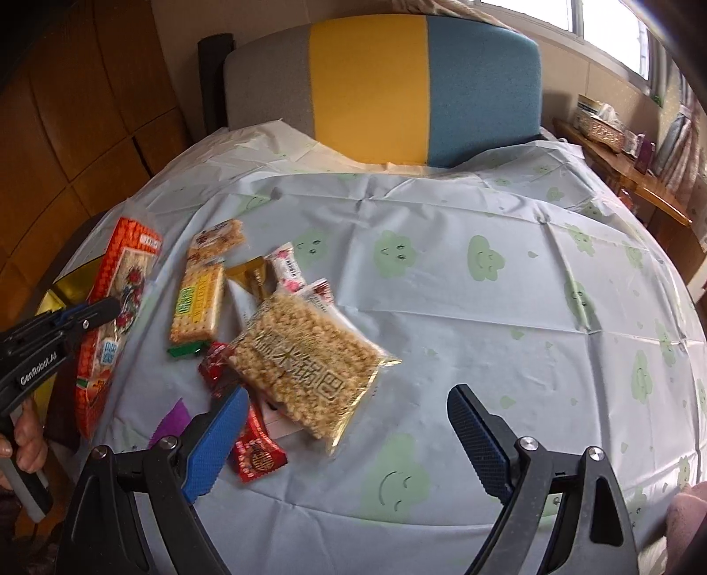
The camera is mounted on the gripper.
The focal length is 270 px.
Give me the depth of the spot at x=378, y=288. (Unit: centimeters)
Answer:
25 centimeters
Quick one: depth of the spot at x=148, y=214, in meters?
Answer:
0.42 meters
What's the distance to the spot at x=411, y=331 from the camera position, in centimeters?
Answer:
22 centimeters
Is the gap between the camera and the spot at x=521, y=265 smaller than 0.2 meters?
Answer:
no
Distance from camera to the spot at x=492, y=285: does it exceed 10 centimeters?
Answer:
yes
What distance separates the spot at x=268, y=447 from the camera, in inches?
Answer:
6 inches
